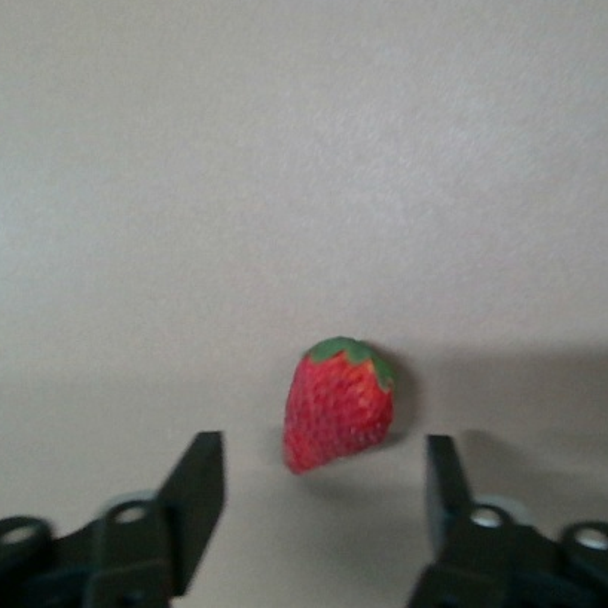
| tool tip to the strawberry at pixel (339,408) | 1.6cm |
